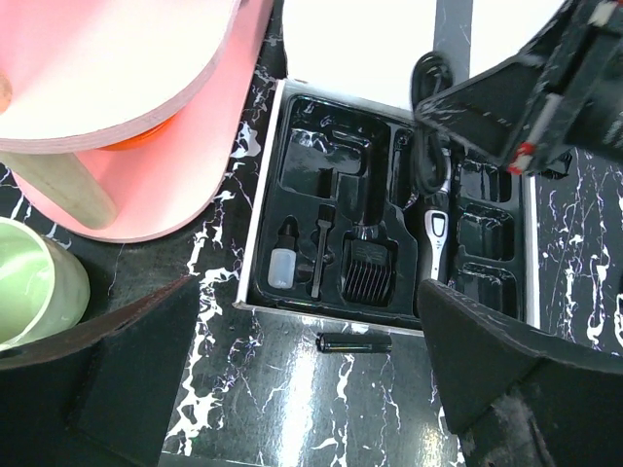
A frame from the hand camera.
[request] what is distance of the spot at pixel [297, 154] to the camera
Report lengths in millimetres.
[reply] The range from the camera to the spot at pixel [297, 154] is 386 mm.
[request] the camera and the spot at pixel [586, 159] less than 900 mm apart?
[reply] yes
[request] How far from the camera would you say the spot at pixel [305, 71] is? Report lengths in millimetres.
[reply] In camera coordinates, the spot at pixel [305, 71] has a depth of 351 mm.
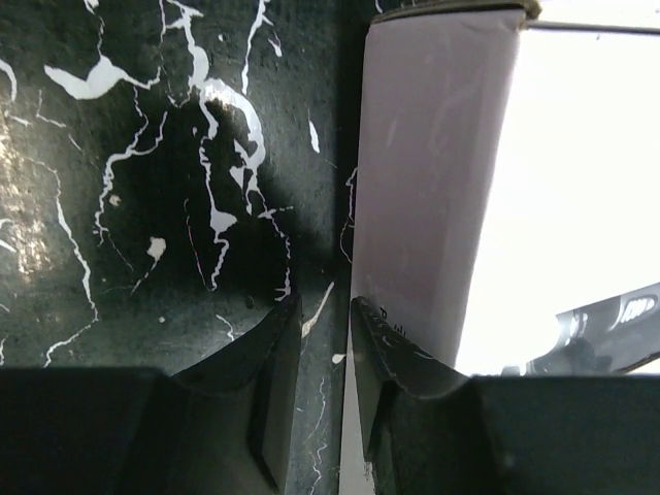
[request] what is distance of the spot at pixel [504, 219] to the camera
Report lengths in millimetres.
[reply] The range from the camera to the spot at pixel [504, 219] is 91 mm.
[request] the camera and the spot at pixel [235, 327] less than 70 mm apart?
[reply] no
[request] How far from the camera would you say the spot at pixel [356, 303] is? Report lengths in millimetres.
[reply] In camera coordinates, the spot at pixel [356, 303] has a depth of 133 mm.
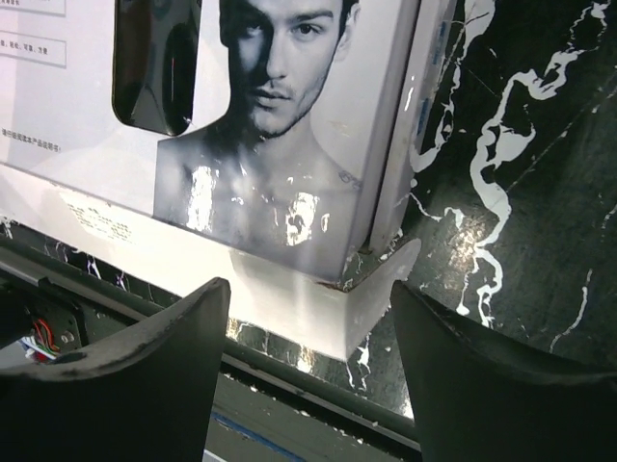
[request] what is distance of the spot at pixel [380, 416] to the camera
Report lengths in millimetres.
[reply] The range from the camera to the spot at pixel [380, 416] is 285 mm.
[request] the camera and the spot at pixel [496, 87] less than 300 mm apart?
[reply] yes
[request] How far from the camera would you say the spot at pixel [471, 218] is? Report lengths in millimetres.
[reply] In camera coordinates, the spot at pixel [471, 218] has a depth of 203 mm.
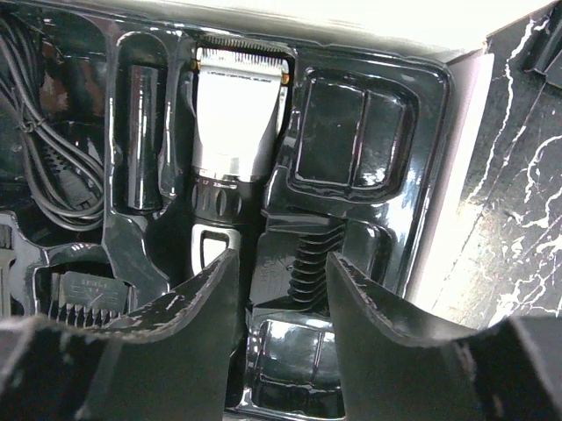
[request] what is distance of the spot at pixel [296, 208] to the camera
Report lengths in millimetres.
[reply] The range from the camera to the spot at pixel [296, 208] is 160 mm.
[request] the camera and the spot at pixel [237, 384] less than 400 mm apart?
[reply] yes
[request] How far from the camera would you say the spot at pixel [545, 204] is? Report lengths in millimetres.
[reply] In camera coordinates, the spot at pixel [545, 204] has a depth of 200 mm.
